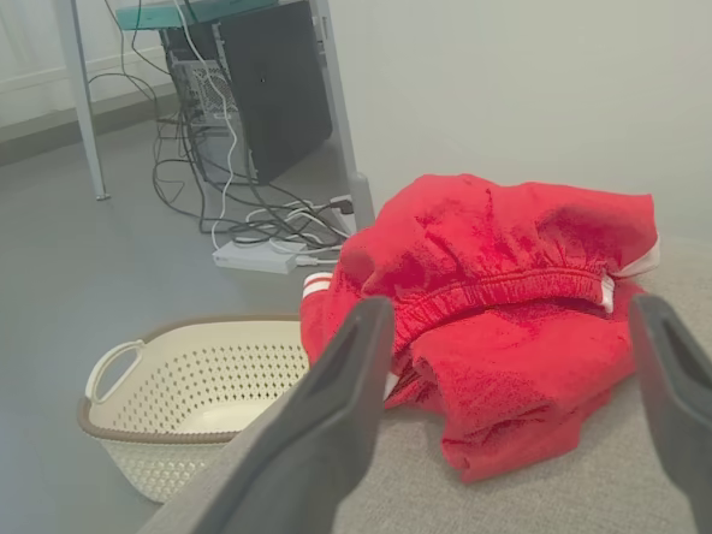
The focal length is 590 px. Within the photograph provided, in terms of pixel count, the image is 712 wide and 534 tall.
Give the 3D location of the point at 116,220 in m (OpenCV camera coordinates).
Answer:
(-0.529, -0.105, 1.537)

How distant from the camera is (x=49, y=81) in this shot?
2077mm

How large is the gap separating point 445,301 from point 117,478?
61.1 centimetres

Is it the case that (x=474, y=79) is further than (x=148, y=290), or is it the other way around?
(x=148, y=290)

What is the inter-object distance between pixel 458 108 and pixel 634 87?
0.861 ft

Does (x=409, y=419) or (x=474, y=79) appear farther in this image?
(x=474, y=79)

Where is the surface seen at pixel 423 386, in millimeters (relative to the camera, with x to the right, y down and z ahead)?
(35, 61, 304)

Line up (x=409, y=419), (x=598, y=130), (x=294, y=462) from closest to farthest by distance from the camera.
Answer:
1. (x=294, y=462)
2. (x=409, y=419)
3. (x=598, y=130)

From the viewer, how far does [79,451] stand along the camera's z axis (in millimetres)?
840

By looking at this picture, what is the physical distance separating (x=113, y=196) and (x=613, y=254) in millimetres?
1565

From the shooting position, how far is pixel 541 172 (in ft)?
2.671

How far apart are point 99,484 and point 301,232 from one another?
2.116ft

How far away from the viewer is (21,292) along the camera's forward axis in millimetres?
1275

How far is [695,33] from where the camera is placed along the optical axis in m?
0.613

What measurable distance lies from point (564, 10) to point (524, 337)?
580 mm

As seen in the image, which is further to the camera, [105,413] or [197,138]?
[197,138]

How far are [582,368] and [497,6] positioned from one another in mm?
636

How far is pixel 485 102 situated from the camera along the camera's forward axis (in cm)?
83.0

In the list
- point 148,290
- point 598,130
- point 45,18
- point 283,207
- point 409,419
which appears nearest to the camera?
point 409,419

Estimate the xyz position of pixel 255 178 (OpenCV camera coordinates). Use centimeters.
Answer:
(-23.3, -21.7, 157.2)

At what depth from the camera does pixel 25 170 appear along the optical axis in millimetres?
2006

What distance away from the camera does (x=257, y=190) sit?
1.585 m

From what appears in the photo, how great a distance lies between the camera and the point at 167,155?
74.96 inches
